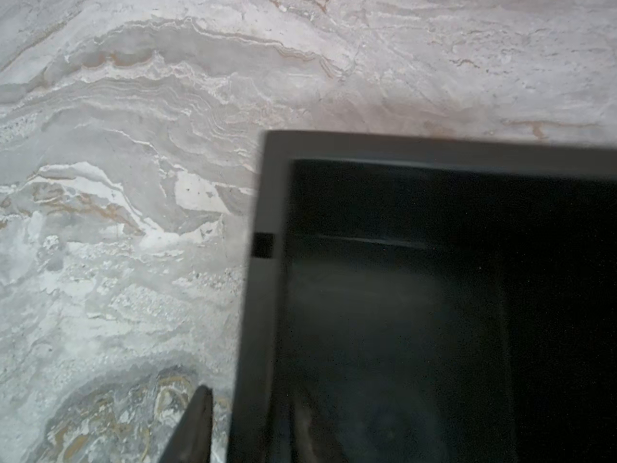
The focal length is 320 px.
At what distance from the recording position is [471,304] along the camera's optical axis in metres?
0.161

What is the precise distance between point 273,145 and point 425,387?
0.387 ft

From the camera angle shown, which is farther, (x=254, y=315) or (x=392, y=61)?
(x=392, y=61)

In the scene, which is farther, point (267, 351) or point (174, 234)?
point (174, 234)

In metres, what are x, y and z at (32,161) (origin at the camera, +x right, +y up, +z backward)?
(-0.179, 0.042, -0.183)

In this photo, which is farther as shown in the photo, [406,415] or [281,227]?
[406,415]

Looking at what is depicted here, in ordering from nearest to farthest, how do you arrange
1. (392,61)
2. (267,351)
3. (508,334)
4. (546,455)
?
(267,351) → (546,455) → (508,334) → (392,61)

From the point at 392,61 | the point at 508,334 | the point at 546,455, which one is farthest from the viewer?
the point at 392,61

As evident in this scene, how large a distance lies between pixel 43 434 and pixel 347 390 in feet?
0.493

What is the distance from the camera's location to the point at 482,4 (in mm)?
220

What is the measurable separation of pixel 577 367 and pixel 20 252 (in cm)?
26.6

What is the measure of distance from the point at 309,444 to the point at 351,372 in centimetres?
8.1

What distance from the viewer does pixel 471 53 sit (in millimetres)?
209

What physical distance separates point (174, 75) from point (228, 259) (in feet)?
0.408

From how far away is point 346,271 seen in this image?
16.1 centimetres

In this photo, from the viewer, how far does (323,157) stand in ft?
0.331

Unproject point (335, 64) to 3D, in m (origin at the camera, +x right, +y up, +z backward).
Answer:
(0.016, 0.098, -0.205)

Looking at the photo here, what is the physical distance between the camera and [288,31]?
212 millimetres

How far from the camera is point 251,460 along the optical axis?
0.075m

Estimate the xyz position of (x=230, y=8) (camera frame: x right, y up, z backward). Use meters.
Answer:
(-0.056, 0.147, -0.217)

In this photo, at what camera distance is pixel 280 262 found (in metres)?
0.090

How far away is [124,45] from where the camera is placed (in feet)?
0.682

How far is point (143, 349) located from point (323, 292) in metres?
0.096
